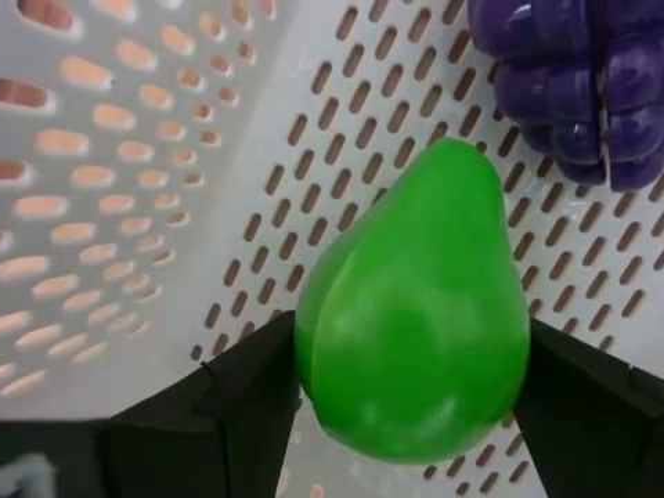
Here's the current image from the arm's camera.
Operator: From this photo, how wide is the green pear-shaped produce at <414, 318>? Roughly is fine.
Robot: 0.04 m.
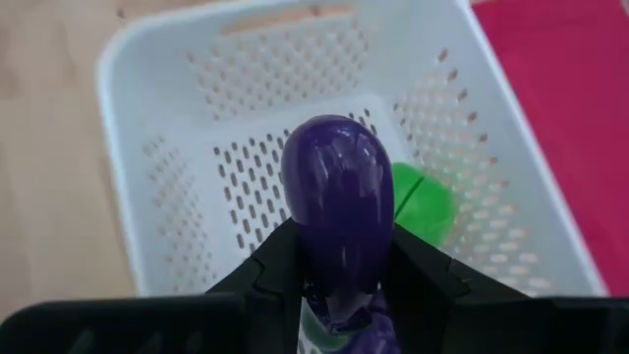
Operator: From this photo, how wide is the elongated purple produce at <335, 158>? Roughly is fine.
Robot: 0.02 m.
